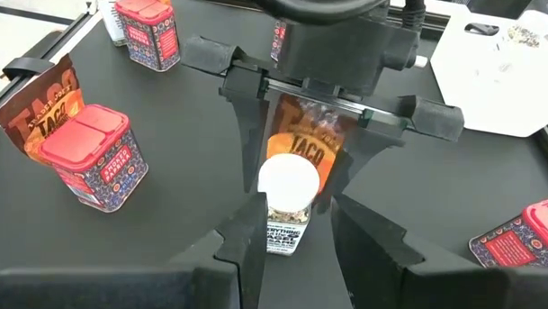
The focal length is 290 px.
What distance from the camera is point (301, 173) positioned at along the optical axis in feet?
0.704

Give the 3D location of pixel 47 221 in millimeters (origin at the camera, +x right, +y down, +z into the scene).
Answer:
(-219, 64, 277)

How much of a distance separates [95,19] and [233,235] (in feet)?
1.856

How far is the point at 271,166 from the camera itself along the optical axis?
0.215m

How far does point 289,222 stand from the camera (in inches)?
8.69

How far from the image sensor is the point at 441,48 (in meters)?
0.490

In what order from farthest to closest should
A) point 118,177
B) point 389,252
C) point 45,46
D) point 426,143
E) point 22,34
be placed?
1. point 22,34
2. point 45,46
3. point 426,143
4. point 118,177
5. point 389,252

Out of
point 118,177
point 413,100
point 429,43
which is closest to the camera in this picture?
point 413,100

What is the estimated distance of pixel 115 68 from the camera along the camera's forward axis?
421 mm

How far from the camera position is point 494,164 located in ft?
1.284

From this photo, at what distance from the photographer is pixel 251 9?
0.564 metres

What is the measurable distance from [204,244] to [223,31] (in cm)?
50.5

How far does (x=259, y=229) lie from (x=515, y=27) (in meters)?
0.558

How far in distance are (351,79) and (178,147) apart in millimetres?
261

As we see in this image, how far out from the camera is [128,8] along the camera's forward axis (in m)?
0.370

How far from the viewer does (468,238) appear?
319 millimetres

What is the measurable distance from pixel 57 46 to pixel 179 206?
0.343 metres

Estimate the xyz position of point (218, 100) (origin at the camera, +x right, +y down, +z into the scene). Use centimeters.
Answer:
(-7.8, -7.5, 40.4)

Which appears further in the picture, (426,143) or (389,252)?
(426,143)

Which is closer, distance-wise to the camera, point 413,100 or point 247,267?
point 247,267

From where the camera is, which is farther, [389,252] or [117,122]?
[117,122]

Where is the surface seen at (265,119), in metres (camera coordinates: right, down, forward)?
(-0.006, -0.024, 0.202)

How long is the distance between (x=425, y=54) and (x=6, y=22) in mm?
2391
